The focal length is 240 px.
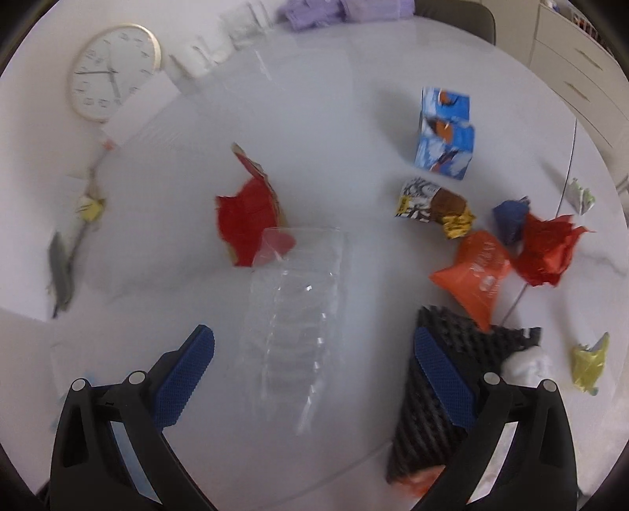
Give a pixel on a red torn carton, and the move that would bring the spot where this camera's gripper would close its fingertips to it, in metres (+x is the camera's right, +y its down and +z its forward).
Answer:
[247,219], offset (-0.050, -0.065, 0.041)

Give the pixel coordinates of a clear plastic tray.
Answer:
(298, 314)

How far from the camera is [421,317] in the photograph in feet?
0.51

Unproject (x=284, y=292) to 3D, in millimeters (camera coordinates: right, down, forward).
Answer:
(-23, 26, 189)

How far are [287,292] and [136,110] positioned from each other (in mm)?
529

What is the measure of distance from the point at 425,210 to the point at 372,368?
0.405 ft

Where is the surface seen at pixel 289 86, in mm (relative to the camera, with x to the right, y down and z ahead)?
(-36, -249, 285)

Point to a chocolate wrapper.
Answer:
(432, 206)

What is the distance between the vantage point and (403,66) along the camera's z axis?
10.16 inches

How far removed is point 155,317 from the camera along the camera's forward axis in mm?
211

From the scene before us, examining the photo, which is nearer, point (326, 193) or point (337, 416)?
point (337, 416)

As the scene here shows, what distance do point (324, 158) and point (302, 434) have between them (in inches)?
9.62

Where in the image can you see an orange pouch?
[476,271]

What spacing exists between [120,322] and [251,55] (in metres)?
0.55

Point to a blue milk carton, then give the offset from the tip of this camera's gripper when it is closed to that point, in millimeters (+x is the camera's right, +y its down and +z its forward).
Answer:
(444,133), offset (110, -144, 37)

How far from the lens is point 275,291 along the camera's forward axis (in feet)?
0.63

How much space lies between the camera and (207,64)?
384mm

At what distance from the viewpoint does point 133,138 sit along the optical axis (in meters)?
0.38

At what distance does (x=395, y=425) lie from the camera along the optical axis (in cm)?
13.8

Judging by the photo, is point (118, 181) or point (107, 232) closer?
point (107, 232)

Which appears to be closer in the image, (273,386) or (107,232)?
(273,386)

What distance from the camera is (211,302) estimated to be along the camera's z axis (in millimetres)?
201

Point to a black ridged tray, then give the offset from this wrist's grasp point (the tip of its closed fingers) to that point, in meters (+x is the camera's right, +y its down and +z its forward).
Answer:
(422, 419), offset (0.070, 0.069, -0.007)
